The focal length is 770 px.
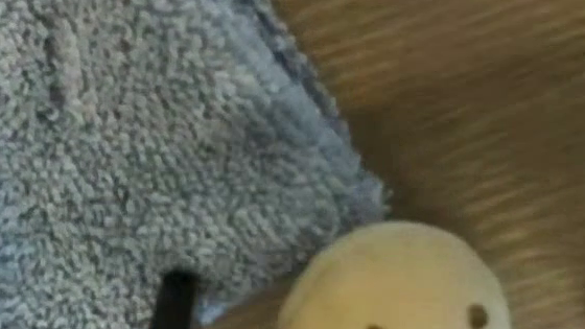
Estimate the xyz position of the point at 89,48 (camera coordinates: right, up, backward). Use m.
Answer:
(-0.040, 0.023, -0.153)

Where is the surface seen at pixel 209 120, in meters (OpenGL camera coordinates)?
(-0.016, 0.009, -0.152)

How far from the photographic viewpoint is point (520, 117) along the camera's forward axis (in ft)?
0.512

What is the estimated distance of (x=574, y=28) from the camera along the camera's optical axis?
5.94 inches

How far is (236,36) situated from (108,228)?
0.162 ft

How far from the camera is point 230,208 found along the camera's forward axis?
0.513 feet

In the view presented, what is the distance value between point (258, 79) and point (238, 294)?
4.8 centimetres

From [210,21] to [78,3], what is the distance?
27 mm

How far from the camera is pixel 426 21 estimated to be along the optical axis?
0.505 ft

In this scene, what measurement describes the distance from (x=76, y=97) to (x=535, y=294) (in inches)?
4.15

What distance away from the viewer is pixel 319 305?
0.495 feet

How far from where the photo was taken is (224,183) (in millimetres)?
155

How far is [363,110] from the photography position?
0.159 metres

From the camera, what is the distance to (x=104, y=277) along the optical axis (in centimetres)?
16.5

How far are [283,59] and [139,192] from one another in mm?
41

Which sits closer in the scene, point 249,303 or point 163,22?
point 163,22

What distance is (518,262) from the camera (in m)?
0.164

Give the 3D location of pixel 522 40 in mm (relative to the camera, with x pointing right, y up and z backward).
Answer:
(45, 24, -153)
